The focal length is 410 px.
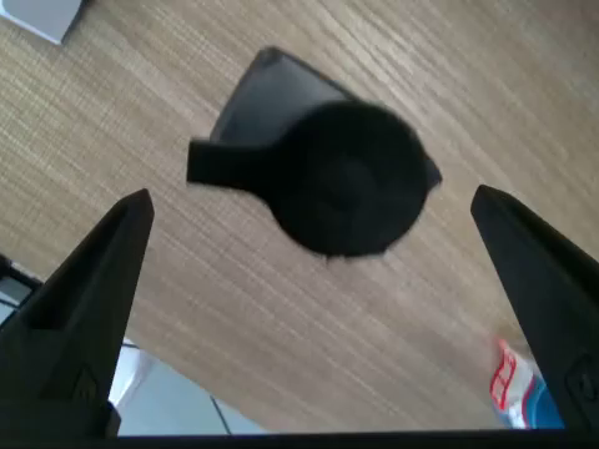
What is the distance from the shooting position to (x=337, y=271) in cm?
22.1

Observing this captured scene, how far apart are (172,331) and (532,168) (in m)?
0.210

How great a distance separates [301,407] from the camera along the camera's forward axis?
0.242m

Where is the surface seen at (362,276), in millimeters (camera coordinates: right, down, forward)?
(34, 28, 223)

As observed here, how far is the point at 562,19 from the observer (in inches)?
7.80

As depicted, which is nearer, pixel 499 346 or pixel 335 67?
pixel 335 67

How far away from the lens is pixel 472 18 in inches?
7.66

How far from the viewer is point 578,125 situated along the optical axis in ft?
0.694

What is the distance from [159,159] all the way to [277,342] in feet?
0.390

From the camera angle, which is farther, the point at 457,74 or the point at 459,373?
the point at 459,373

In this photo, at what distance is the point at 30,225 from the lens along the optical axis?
203 millimetres

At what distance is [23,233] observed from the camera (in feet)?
0.668

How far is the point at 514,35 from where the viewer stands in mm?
198

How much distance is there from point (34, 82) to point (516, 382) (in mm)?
301

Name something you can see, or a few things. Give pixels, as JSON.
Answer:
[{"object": "black cap", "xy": [348, 175]}]

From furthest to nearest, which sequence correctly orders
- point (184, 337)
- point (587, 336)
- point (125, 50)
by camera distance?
point (184, 337)
point (125, 50)
point (587, 336)

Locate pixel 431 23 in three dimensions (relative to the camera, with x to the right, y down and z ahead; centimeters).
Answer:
(6.2, -9.5, 19.4)

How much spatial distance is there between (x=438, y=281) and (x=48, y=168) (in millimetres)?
213
